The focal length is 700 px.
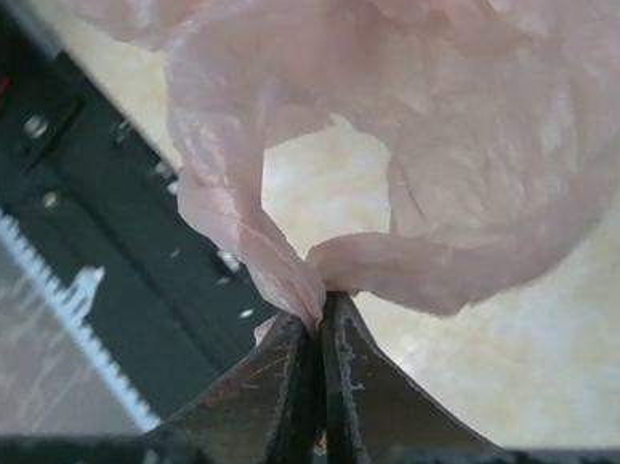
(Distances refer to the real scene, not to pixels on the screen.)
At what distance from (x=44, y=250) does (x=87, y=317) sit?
0.197 ft

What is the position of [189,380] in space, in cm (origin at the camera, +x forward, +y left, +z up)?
(43.5, 7.4, -9.1)

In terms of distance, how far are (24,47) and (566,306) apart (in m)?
0.41

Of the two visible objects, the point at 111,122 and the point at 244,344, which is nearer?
the point at 244,344

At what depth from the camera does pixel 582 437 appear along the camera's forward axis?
13.66 inches

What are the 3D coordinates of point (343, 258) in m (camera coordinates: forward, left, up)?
(0.142, -0.007, -0.005)

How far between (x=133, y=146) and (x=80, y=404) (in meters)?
0.17

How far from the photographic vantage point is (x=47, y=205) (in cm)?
48.9

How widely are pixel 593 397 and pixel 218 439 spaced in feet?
1.04

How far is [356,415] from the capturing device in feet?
0.27

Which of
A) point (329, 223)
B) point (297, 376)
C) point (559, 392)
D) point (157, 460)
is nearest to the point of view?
point (157, 460)

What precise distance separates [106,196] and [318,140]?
0.16 metres

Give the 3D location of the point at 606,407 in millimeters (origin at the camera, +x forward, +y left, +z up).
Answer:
(344, -149, -88)

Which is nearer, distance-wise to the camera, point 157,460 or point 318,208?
point 157,460

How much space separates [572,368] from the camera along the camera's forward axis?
35.1 centimetres

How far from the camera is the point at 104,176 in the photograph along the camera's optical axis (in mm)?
474

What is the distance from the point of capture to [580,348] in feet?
1.15

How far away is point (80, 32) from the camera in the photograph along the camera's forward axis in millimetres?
494

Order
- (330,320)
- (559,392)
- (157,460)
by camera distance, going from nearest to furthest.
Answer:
(157,460), (330,320), (559,392)

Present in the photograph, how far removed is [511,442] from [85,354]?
10.93 inches

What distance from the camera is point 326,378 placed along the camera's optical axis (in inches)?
3.77

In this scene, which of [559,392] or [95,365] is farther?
[95,365]

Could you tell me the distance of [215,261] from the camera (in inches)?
17.35
